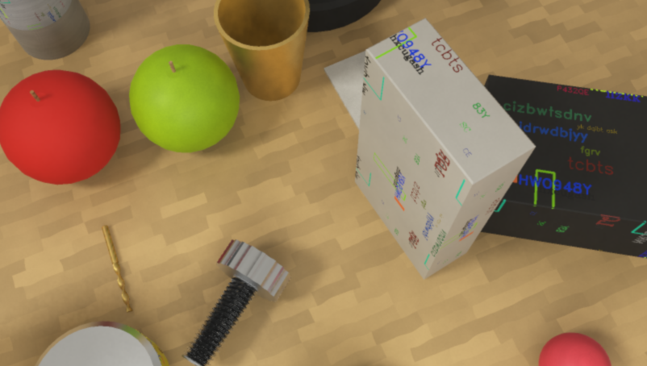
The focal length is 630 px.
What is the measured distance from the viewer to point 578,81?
1.666 ft

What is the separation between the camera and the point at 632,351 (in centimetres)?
42.2

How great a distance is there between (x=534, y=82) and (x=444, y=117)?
0.163 m

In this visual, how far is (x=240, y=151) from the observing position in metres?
0.486

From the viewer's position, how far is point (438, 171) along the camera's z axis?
0.318 meters

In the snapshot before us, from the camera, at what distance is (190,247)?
455 mm

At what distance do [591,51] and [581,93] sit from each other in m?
0.109

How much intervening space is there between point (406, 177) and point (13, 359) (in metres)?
0.292

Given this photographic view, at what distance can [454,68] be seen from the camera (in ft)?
1.032

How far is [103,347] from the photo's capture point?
0.393 meters

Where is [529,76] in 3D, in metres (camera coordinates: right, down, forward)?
(0.167, -0.086, 0.510)

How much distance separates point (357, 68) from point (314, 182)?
0.348ft

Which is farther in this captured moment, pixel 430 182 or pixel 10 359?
pixel 10 359

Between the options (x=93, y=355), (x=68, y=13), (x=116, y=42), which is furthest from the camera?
(x=116, y=42)

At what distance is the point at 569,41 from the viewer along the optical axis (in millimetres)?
523

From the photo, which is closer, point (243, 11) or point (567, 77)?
point (243, 11)

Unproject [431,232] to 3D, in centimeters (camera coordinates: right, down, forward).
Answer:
(6.4, 3.0, 37.6)

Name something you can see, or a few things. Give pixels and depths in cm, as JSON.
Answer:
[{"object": "box", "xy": [432, 147], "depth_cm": 30.8}, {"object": "bolt", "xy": [245, 281], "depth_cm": 41.0}, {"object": "cup", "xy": [265, 27], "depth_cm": 49.3}]
